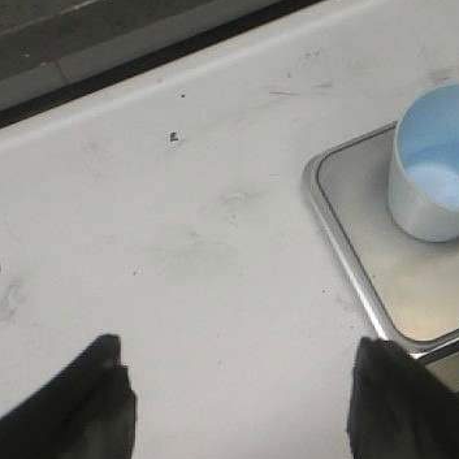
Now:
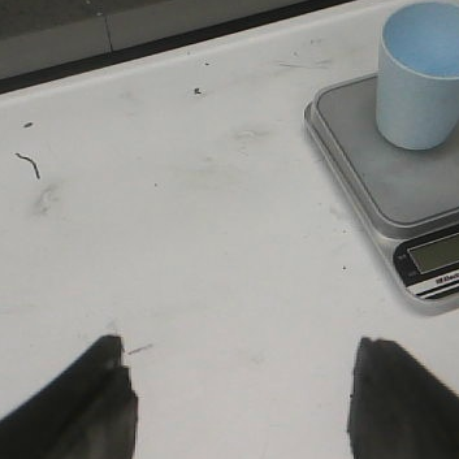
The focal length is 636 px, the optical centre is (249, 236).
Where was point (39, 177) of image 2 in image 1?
[0, 269]
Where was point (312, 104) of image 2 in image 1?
[311, 169]
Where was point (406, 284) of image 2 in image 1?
hidden
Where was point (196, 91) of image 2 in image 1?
[173, 137]
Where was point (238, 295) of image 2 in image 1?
[235, 419]
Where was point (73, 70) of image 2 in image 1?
[25, 114]
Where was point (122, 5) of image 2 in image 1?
[73, 47]
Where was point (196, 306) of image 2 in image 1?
[190, 435]
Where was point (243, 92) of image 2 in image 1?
[229, 136]
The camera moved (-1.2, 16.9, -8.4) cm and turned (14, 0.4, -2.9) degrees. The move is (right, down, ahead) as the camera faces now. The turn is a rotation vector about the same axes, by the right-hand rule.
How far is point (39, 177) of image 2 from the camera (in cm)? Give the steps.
Same point in image 1: (0, 269)
Lens distortion: small
With the camera's turn undone = (0, 269) rotated by (-14, -0.4, 2.9) degrees = (-21, 417)
Parallax in y = 417 - 177 = 240 px
Pixels from centre = 417 - 236 = 181 px
Depth = (focal length · move down - pixels from centre · move ahead) / parallax = (636 · 16.9 - 181 · (-8.4)) / 240 = (10748.4 - (-1520.4)) / 240 = 12268.8 / 240 = 51.1 cm
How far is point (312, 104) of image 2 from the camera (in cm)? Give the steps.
Same point in image 1: (311, 169)
Lens distortion: small
With the camera's turn undone = (311, 169) rotated by (-14, -0.4, 2.9) degrees = (306, 328)
Parallax in y = 328 - 104 = 224 px
Pixels from centre = 328 - 236 = 92 px
Depth = (focal length · move down - pixels from centre · move ahead) / parallax = (636 · 16.9 - 92 · (-8.4)) / 224 = (10748.4 - (-772.8)) / 224 = 11521.2 / 224 = 51.4 cm
